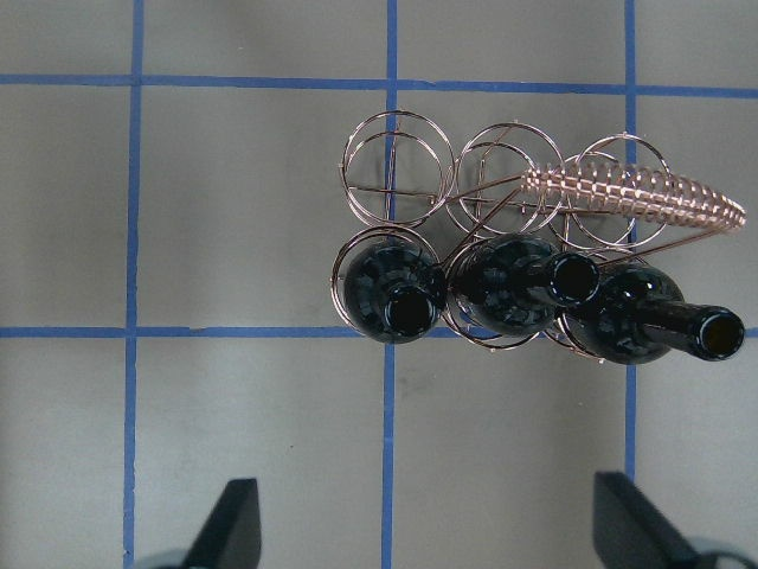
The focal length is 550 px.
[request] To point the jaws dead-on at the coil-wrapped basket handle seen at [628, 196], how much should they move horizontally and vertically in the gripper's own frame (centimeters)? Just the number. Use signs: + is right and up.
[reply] [8.2, 8.8]
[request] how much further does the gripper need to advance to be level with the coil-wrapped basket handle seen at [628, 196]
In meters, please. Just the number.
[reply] 0.057
